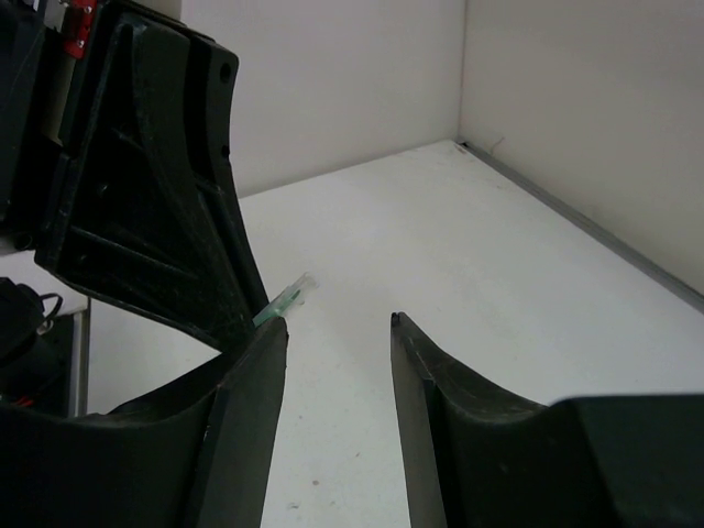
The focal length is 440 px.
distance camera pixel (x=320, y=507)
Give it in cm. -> 38.6cm
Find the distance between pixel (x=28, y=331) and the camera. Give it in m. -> 0.449m
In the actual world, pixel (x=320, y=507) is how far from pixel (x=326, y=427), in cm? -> 7.7cm
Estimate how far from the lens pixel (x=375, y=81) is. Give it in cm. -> 77.6cm
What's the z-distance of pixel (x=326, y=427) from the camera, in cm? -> 44.3cm
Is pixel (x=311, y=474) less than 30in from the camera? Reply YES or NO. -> YES
